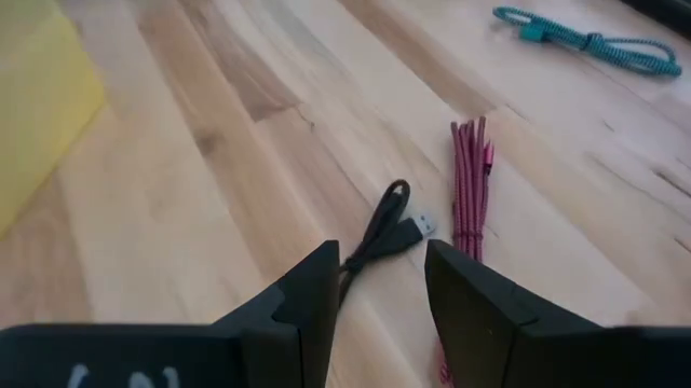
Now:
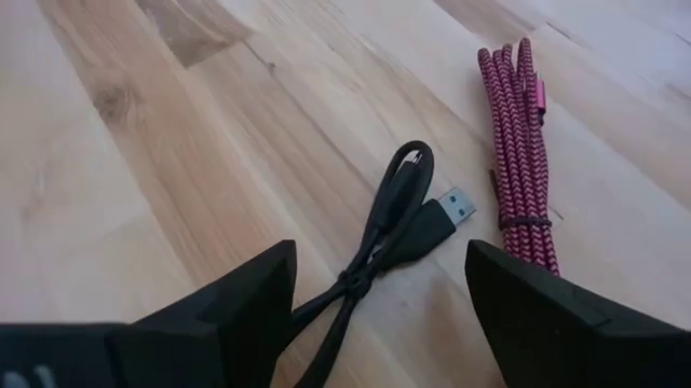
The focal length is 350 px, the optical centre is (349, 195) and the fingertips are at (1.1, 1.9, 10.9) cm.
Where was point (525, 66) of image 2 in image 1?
[480, 134]
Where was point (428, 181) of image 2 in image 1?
[405, 204]
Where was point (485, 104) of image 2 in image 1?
[452, 157]
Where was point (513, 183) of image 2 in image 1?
[463, 210]
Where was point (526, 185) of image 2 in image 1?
[469, 211]
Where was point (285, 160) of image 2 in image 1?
[317, 187]
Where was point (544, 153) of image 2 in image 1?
[487, 192]
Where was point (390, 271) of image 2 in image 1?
[377, 259]
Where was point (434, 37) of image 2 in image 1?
[424, 110]
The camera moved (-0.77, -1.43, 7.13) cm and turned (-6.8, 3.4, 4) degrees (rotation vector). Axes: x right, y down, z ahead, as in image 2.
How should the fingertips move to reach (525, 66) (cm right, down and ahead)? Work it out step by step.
Same point in image 1: (480, 134)
Lens distortion: small
Corrected for the turn = (480, 134) rotated by (6.8, -3.4, -4) degrees = (454, 83)
Disparity in x = 454 - 525 = -71 px
Pixels from centre = 454 - 349 = 105 px
Depth = (focal length * move right - pixels from centre * move ahead) / disparity = (350 * (-0.77) - 105 * 7.13) / (-71) = (-269.5 - 748.65) / (-71) = -1018.15 / (-71) = 14.3 cm
Right of the camera = (x - centre x) * depth / focal length = (525 - 349) * 14.3 / 350 = 7.2 cm
Down from the camera = (y - centre y) * depth / focal length = (66 - 195) * 14.3 / 350 = -5.3 cm
Offset = (right, down, depth) - fingertips = (7.2, -5.3, 14.3) - (1.1, 1.9, 10.9) = (6.1, -7.2, 3.4) cm
Between the fingers? no
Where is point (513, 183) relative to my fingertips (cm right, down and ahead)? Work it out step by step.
Same point in image 1: (463, 210)
Lens distortion: small
Corrected for the turn = (463, 210) rotated by (6.8, -3.4, -4) degrees = (440, 161)
Disparity in x = 440 - 513 = -73 px
Pixels from centre = 440 - 349 = 91 px
Depth = (focal length * move right - pixels from centre * move ahead) / disparity = (350 * (-0.77) - 91 * 7.13) / (-73) = (-269.5 - 648.83) / (-73) = -918.33 / (-73) = 12.6 cm
Right of the camera = (x - centre x) * depth / focal length = (513 - 349) * 12.6 / 350 = 5.9 cm
Down from the camera = (y - centre y) * depth / focal length = (183 - 195) * 12.6 / 350 = -0.4 cm
Offset = (right, down, depth) - fingertips = (5.9, -0.4, 12.6) - (1.1, 1.9, 10.9) = (4.8, -2.3, 1.7) cm
Between the fingers? no
